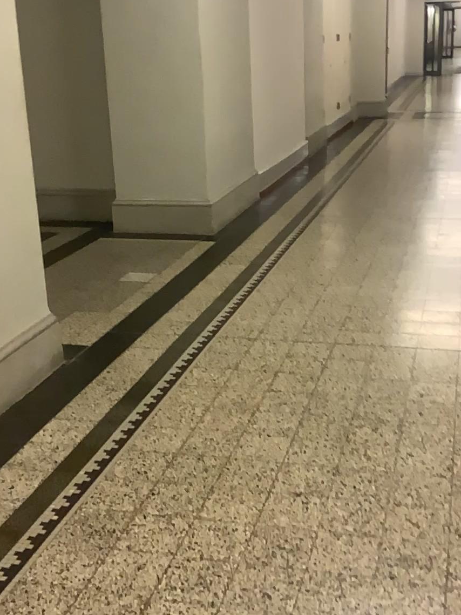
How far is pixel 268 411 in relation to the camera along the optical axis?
11.6 ft

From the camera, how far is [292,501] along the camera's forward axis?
9.45 ft

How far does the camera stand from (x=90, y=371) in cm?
400

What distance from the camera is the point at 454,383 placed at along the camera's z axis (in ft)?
12.1

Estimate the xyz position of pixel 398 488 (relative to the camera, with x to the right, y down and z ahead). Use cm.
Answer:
(57, 61, 291)

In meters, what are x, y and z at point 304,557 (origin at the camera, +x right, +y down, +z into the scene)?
(0.22, 0.74, 2.58)

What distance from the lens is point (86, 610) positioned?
7.89 ft

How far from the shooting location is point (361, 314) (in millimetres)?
4513

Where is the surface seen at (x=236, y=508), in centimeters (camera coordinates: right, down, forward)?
(2, 66, 285)

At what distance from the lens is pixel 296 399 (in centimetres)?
361

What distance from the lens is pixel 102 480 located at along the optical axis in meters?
3.07

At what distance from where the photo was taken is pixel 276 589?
8.00 feet
